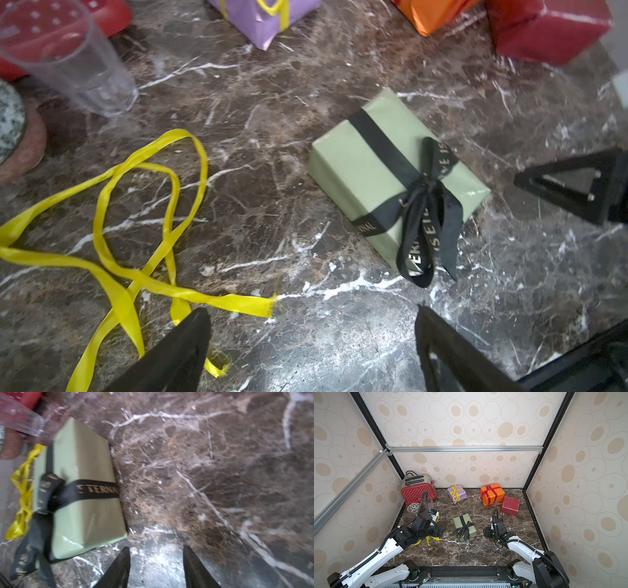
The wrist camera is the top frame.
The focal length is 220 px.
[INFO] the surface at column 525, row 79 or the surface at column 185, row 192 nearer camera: the surface at column 185, row 192
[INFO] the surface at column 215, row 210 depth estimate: 28 centimeters
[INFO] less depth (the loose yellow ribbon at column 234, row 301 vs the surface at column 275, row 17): the loose yellow ribbon at column 234, row 301
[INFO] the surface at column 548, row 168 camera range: 24 centimeters
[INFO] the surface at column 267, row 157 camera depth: 30 centimeters
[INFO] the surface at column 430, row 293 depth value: 28 centimeters
